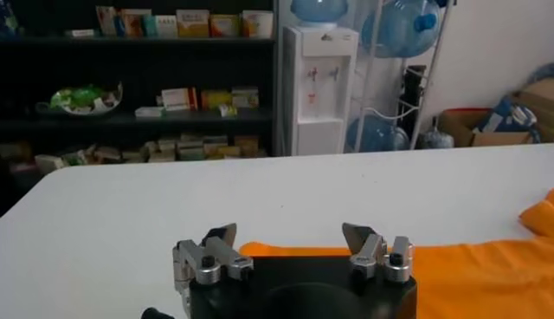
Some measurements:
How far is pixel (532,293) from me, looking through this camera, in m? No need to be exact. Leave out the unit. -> 0.25
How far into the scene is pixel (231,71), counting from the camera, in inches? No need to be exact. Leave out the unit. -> 64
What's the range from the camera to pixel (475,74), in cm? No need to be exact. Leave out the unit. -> 188
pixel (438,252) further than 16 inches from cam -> nope
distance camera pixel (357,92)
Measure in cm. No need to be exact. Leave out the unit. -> 179
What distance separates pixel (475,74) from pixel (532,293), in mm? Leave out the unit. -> 2078
